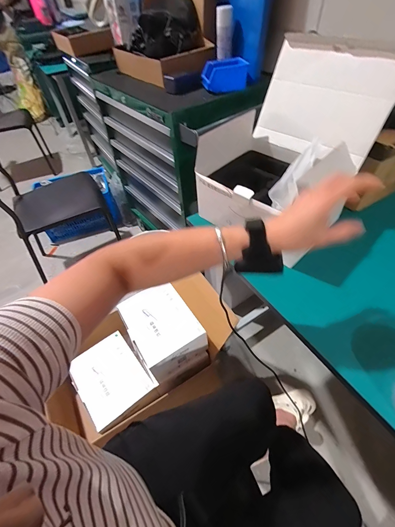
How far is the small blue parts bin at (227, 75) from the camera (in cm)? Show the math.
Opposite edges: (201, 75), (247, 75)
True span ≈ 16.0 cm
Span in pixels = 247 − 201 = 46 px
Focal length ≈ 270 px
Depth = focal length × true span ÷ span in pixels = 270 × 16.0 ÷ 46 = 93.9 cm
